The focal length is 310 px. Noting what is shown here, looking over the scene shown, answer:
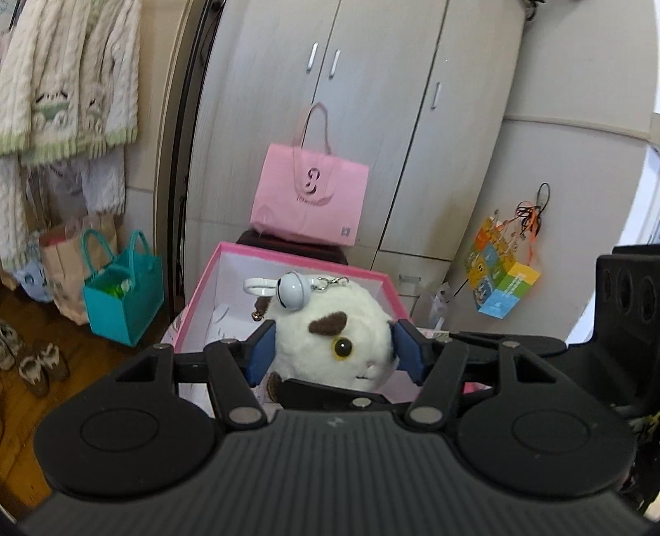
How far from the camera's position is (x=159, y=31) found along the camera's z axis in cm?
72.5

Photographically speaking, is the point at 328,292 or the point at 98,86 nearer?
the point at 328,292

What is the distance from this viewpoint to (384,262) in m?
1.165

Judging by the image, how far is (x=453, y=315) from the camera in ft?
3.779

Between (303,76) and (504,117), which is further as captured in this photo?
(504,117)

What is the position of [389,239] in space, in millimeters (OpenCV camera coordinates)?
(205, -56, 1123)

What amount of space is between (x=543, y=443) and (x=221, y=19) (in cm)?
106.9

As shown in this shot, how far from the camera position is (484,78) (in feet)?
2.880

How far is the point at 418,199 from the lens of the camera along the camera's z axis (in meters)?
1.066

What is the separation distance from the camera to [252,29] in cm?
72.5

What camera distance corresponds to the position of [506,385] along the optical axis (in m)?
0.066

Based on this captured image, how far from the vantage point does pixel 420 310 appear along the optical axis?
4.064 feet

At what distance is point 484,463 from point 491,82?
1.208 metres

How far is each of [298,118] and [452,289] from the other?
876mm

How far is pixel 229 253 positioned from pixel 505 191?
0.993m

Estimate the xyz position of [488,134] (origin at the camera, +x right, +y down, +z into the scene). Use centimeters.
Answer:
(57.5, -44.7, 98.1)

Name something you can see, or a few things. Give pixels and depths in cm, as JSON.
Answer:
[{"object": "open pink box", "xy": [231, 264], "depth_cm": 33.7}, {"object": "white plush toy", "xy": [332, 338], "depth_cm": 13.7}, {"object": "teal bag", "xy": [124, 301], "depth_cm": 72.6}, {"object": "pink tote bag", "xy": [309, 198], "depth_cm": 88.0}]

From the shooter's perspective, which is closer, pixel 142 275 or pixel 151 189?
pixel 142 275
